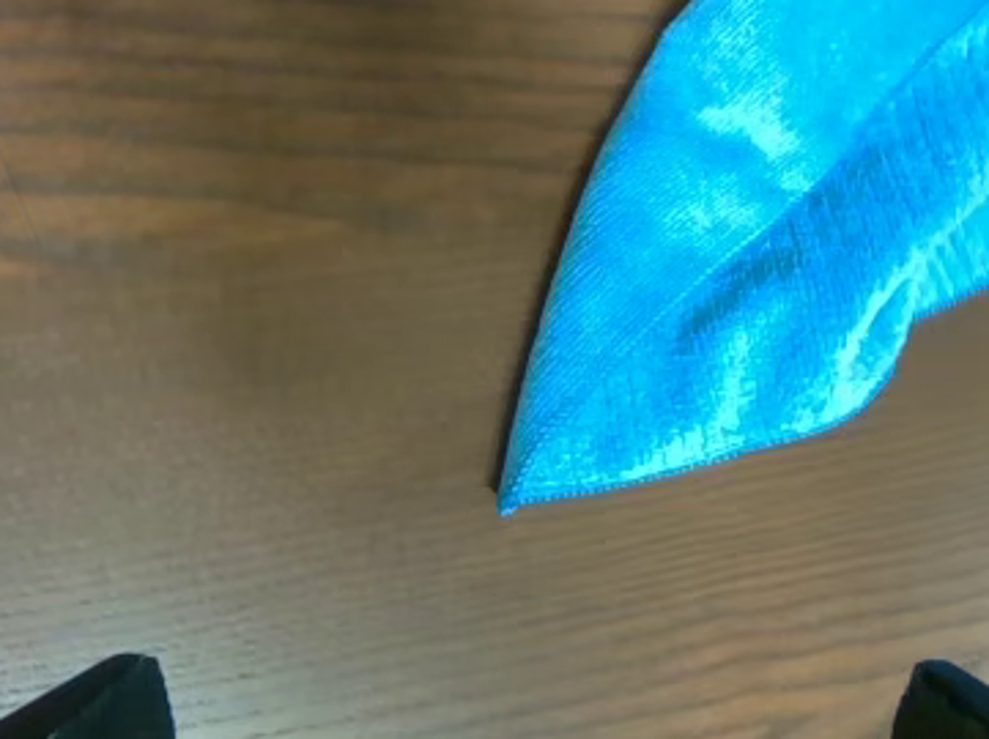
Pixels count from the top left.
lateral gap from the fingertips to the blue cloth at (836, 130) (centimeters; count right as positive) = +10.4
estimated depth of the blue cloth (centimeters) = 29.5
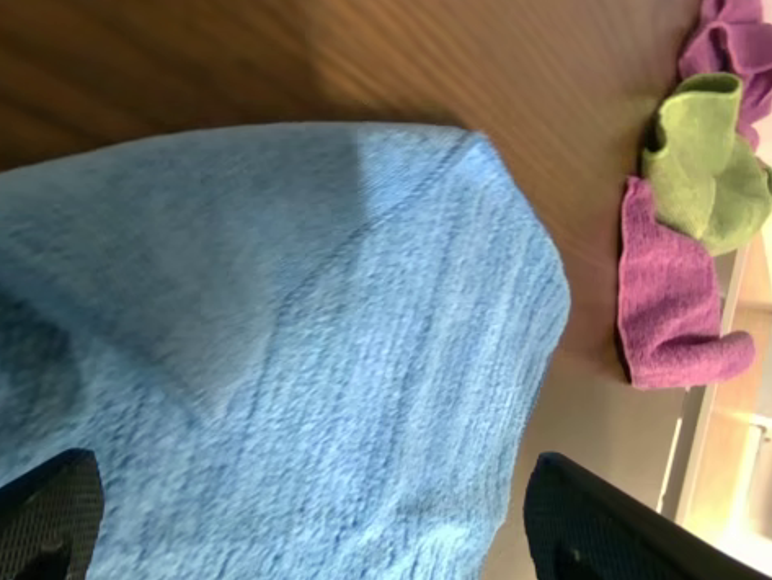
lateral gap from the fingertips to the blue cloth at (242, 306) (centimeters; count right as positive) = -1.6
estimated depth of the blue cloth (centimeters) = 13.7
